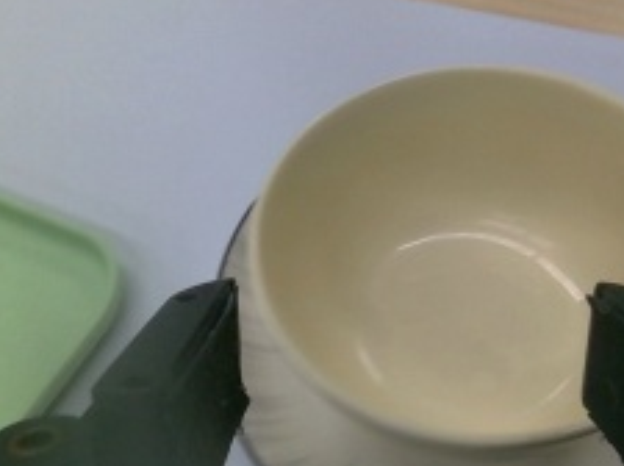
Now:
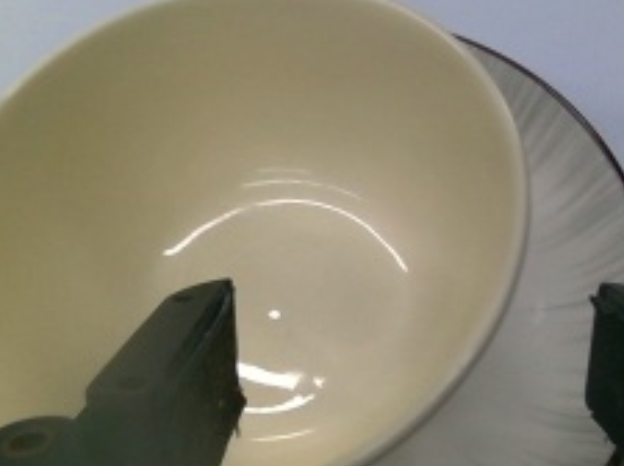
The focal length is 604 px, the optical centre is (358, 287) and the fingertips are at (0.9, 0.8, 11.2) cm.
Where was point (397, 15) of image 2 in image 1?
[610, 104]
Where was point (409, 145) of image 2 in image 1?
[596, 204]
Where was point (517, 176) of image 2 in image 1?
out of view
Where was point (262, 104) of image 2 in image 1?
[475, 162]
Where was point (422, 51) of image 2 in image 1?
out of view
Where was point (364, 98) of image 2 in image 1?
[563, 164]
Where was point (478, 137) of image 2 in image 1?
out of view
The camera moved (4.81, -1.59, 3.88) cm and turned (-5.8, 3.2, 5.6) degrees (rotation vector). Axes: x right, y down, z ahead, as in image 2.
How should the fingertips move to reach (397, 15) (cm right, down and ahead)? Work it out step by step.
Match in image 1: (610, 104)
Lens distortion: small
Corrected for the turn = (610, 104) rotated by (5.8, -3.2, -5.6) degrees = (558, 17)
Disparity in x = 558 - 397 = 161 px
Pixels from centre = 558 - 358 = 200 px
Depth = (focal length × move right - pixels from centre × move ahead) / disparity = (604 × 4.81 - 200 × 3.88) / 161 = (2905.24 - 776) / 161 = 2129.24 / 161 = 13.2 cm
Right of the camera = (x - centre x) × depth / focal length = (397 - 358) × 13.2 / 604 = 0.9 cm
Down from the camera = (y - centre y) × depth / focal length = (15 - 287) × 13.2 / 604 = -5.9 cm
Offset = (right, down, depth) - fingertips = (0.9, -5.9, 13.2) - (0.9, 0.8, 11.2) = (0.0, -6.7, 2.0) cm
Between the fingers? no
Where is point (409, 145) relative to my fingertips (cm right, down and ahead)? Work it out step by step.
Match in image 1: (596, 204)
Lens distortion: small
Corrected for the turn = (596, 204) rotated by (5.8, -3.2, -5.6) degrees = (550, 122)
Disparity in x = 550 - 409 = 141 px
Pixels from centre = 550 - 358 = 192 px
Depth = (focal length × move right - pixels from centre × move ahead) / disparity = (604 × 4.81 - 192 × 3.88) / 141 = (2905.24 - 744.96) / 141 = 2160.28 / 141 = 15.3 cm
Right of the camera = (x - centre x) × depth / focal length = (409 - 358) × 15.3 / 604 = 1.3 cm
Down from the camera = (y - centre y) × depth / focal length = (145 - 287) × 15.3 / 604 = -3.6 cm
Offset = (right, down, depth) - fingertips = (1.3, -3.6, 15.3) - (0.9, 0.8, 11.2) = (0.4, -4.4, 4.1) cm
Between the fingers? no
